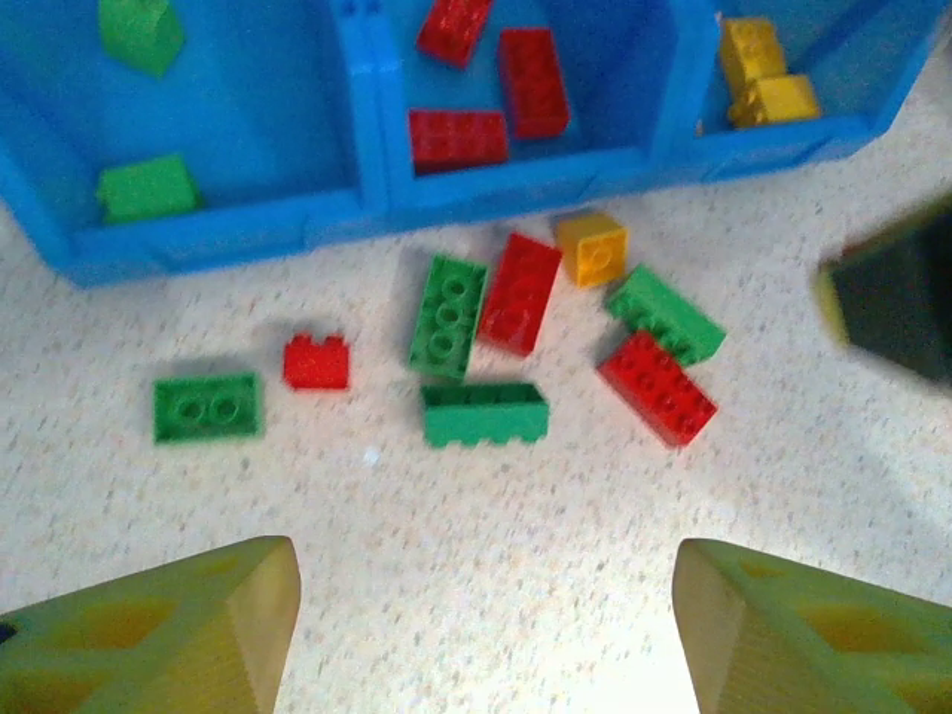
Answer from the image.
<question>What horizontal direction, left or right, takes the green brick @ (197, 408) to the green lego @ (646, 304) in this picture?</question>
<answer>right</answer>
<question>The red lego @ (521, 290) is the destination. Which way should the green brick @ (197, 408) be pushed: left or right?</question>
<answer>right</answer>
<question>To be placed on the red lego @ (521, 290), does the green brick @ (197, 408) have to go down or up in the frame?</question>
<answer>up</answer>
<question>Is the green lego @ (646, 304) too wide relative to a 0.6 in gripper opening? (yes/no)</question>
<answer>yes</answer>
